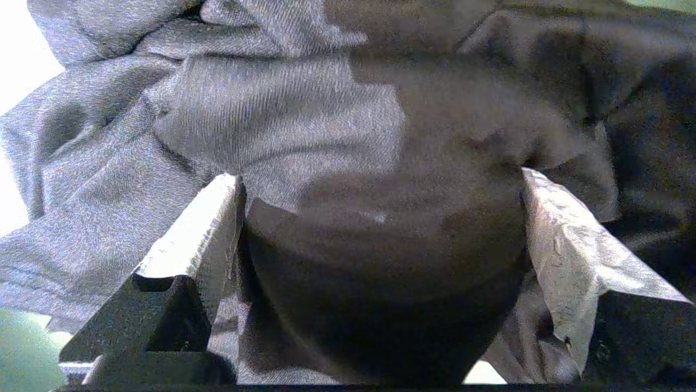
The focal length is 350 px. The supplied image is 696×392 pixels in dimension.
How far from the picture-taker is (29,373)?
21.9cm
